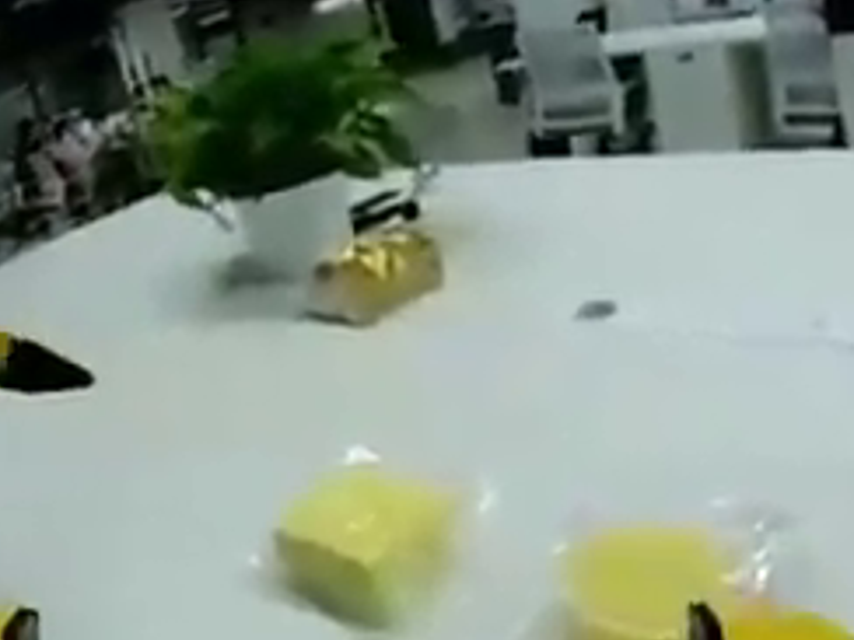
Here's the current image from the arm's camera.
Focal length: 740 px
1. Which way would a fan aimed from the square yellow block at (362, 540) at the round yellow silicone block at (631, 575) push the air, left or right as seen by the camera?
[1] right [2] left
[1] right
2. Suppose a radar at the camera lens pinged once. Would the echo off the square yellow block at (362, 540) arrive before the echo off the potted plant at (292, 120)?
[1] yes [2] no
[1] yes
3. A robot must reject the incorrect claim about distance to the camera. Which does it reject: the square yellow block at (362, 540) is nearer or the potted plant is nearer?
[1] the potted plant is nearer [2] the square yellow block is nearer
[1] the potted plant is nearer
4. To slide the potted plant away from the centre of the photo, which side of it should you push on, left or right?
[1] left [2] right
[2] right
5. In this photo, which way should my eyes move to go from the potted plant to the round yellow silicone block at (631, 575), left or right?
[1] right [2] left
[1] right
